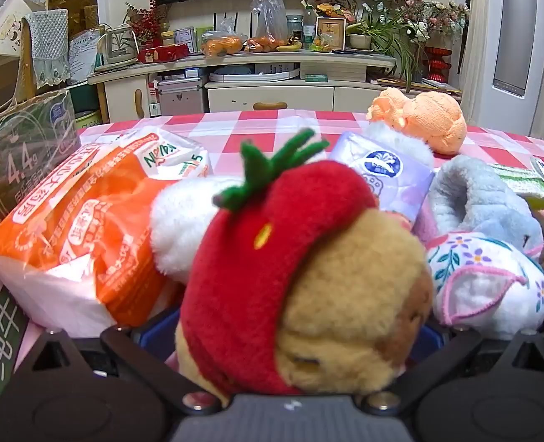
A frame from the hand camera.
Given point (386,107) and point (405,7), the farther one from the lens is point (405,7).
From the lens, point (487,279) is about 84 mm away.
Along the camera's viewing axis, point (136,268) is 113 mm out.
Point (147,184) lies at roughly 149 mm from the camera.
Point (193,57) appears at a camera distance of 1112 mm.
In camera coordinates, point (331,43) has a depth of 1112 mm.
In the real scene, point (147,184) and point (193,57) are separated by 1183 mm, point to point.
